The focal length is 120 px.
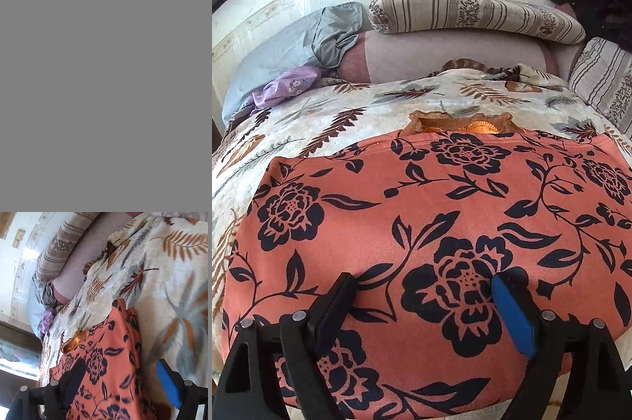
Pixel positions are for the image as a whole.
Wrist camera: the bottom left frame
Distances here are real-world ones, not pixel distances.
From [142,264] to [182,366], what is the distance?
0.244 meters

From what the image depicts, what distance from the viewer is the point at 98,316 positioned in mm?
351

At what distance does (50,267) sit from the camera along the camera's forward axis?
21.69 inches

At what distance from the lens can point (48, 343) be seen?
82.7 centimetres

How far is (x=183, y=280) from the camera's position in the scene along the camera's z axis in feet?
0.496

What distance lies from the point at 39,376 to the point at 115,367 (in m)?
1.352

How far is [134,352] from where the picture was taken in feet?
0.503

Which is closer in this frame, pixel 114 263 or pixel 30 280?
pixel 114 263

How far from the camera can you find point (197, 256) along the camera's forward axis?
139 millimetres

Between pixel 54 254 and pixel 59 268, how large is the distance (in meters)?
0.122

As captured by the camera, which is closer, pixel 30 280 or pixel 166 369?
pixel 166 369

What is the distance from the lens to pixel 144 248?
289 millimetres

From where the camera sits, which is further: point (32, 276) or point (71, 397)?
point (32, 276)

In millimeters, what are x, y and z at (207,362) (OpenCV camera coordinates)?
(111, 48, 80)

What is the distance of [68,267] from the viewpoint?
24.39 inches

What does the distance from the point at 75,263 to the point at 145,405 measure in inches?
26.48

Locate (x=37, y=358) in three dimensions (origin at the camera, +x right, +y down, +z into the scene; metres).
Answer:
(-0.845, 0.493, 1.194)
